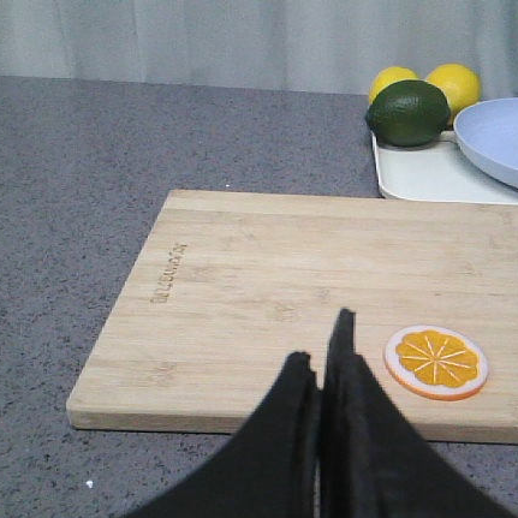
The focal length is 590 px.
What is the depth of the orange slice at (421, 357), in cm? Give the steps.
True span ≈ 5.7 cm
Endpoints: (385, 345), (485, 379)
Apparent span = √((485 − 385)² + (379 − 345)²) = 106 px
Distance from the camera = focal length × true span / apparent span = 590 × 5.7 / 106 = 31.7 cm
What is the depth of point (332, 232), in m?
0.447
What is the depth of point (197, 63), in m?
0.749
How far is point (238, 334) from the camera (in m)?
0.347
